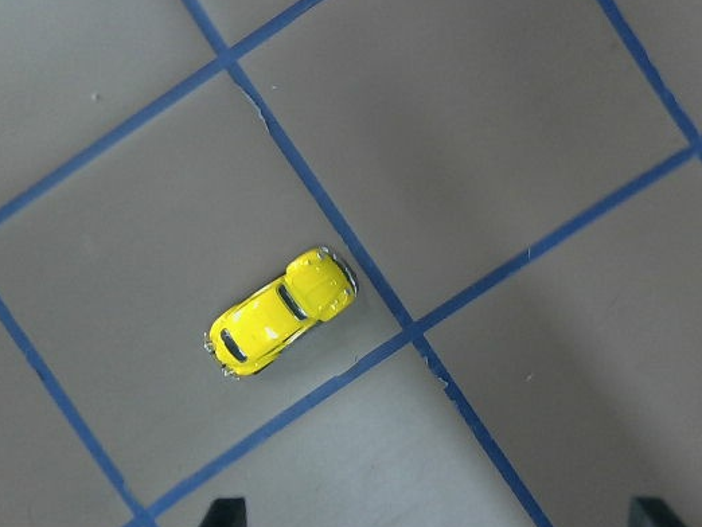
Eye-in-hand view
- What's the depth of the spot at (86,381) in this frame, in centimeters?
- 46.4 centimeters
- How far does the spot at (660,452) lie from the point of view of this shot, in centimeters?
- 43.2 centimeters
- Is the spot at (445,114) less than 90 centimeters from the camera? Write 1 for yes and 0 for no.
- 1
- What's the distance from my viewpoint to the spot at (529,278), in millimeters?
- 439 millimeters
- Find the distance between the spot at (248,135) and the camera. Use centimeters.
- 45.4 centimeters
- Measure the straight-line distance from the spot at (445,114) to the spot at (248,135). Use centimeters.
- 14.1 centimeters
